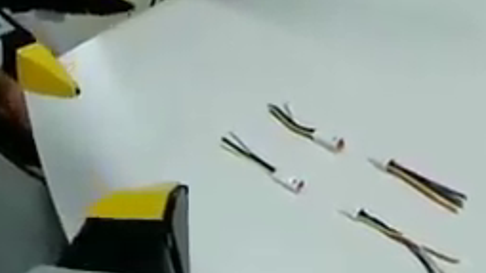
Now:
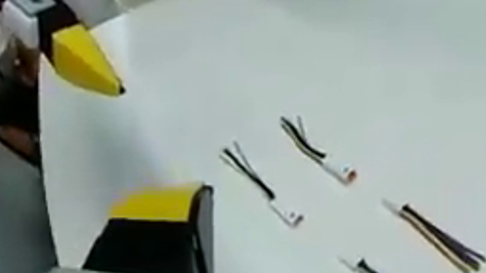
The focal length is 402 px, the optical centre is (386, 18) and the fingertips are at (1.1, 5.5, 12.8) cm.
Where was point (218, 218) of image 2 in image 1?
[225, 195]
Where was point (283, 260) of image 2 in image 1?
[289, 220]
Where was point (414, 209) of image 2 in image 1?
[398, 164]
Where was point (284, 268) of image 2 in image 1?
[293, 226]
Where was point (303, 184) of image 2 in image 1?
[299, 156]
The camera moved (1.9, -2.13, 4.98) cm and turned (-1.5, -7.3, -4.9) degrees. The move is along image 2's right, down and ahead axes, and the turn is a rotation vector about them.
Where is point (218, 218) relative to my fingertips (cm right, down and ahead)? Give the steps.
Match in image 1: (225, 195)
Lens distortion: too large to triangulate
Estimated depth ≈ 24.4 cm
Right of the camera ≈ -12.1 cm
Down from the camera ≈ 14.3 cm
Offset = (right, down, depth) − fingertips = (-12.1, 14.3, 24.4) − (1.1, 5.5, 12.8) = (-13.2, 8.8, 11.6) cm
Between the fingers? no
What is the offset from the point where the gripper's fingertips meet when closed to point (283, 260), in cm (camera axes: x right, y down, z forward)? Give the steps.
Match in image 1: (289, 220)
Lens distortion: too large to triangulate
Estimated depth ≈ 21.7 cm
Right of the camera ≈ -6.6 cm
Down from the camera ≈ 15.5 cm
Offset = (right, down, depth) − fingertips = (-6.6, 15.5, 21.7) − (1.1, 5.5, 12.8) = (-7.7, 10.0, 8.9) cm
Between the fingers? no
